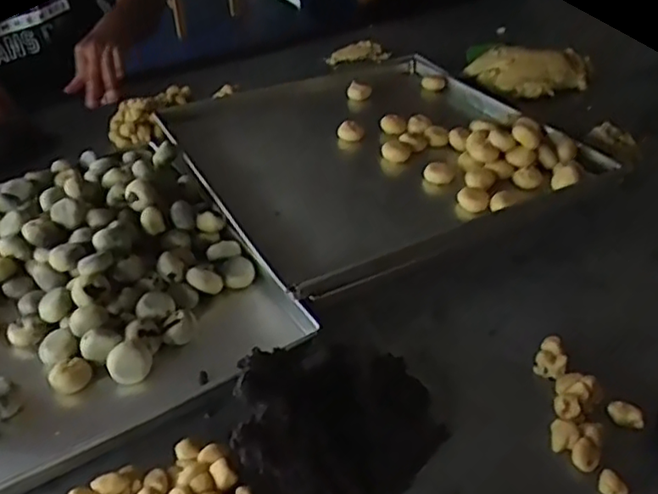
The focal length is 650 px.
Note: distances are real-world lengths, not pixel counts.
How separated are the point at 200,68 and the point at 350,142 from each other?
803mm

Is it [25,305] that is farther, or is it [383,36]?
[383,36]

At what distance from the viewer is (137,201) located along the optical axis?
0.817 meters

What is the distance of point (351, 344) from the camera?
24.32 inches

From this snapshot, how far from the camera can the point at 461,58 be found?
1.333m

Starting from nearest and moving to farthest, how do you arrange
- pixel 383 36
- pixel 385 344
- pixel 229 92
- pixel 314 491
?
pixel 314 491
pixel 385 344
pixel 229 92
pixel 383 36

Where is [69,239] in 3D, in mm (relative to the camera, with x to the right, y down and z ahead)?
(-309, -9, 777)

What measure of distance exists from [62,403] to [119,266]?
161mm

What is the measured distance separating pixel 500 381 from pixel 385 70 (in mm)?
807

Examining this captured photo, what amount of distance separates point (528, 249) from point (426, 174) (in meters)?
0.177

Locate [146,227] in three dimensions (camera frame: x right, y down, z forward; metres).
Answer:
(-0.223, -0.024, 0.798)

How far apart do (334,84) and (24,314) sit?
63.8 cm

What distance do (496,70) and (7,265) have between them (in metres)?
0.905

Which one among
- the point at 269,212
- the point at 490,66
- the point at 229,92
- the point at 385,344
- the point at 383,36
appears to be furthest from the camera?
the point at 383,36

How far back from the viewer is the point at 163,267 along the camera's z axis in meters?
0.758

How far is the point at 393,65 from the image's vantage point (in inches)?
50.55

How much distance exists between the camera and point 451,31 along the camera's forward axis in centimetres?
133.8

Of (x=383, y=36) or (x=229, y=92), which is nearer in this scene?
(x=229, y=92)

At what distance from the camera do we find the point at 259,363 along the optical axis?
0.547m

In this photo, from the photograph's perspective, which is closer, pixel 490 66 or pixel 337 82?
pixel 337 82

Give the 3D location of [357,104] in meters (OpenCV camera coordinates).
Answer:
(0.049, -0.244, 1.123)

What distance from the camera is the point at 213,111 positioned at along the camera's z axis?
1.063m

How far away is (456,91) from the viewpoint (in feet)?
3.853
